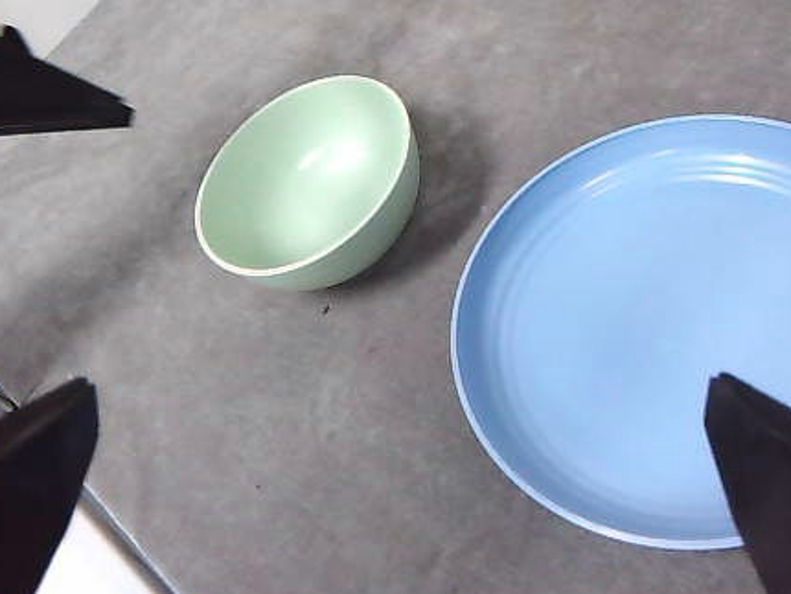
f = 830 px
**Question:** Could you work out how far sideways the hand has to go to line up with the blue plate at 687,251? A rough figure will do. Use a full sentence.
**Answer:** Taken left-right from the claw, the blue plate is located 13 cm right.

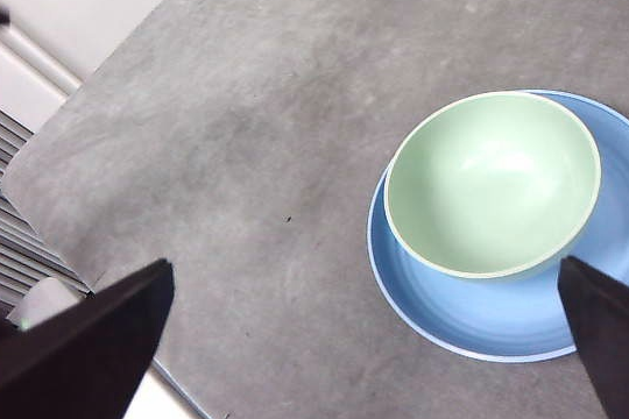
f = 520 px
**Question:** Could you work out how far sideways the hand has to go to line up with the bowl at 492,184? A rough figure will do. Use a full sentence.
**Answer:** Taken left-right from the claw, the bowl is located 9 cm right.

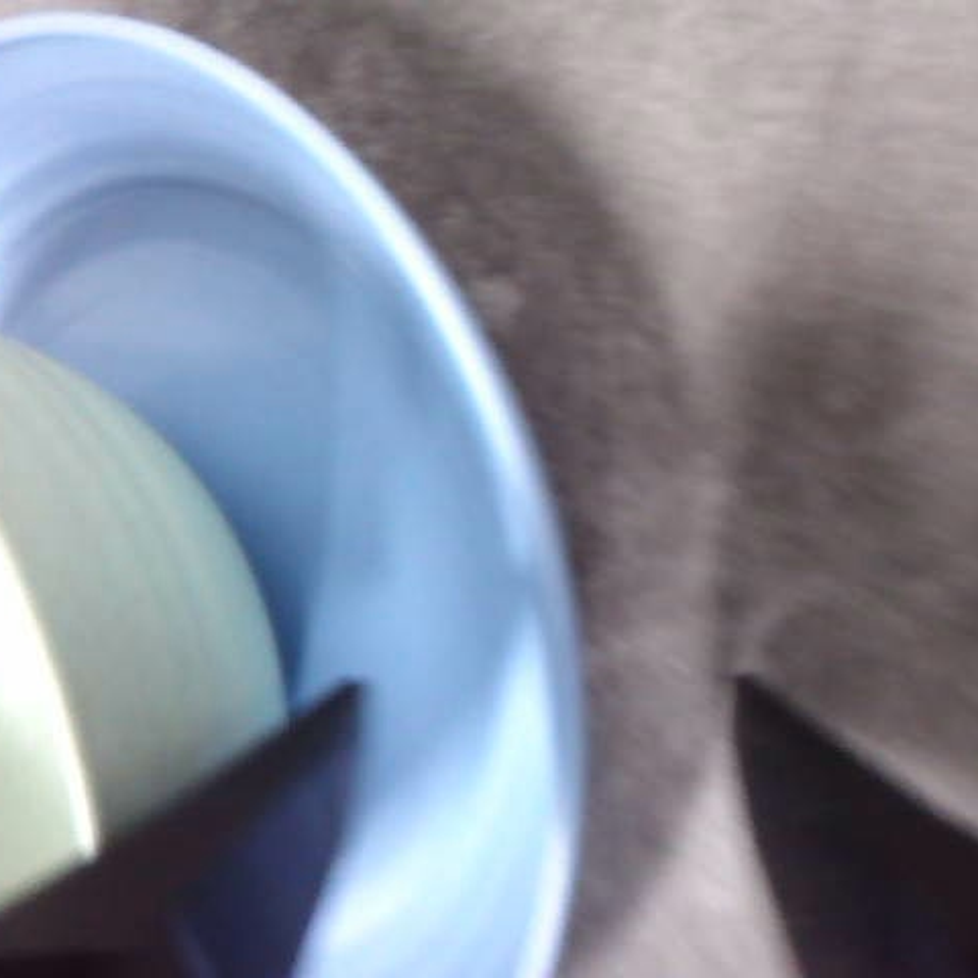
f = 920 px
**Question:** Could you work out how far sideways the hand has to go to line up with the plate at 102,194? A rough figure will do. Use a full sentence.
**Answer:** Taken left-right from the claw, the plate at 102,194 is located 8 cm left.

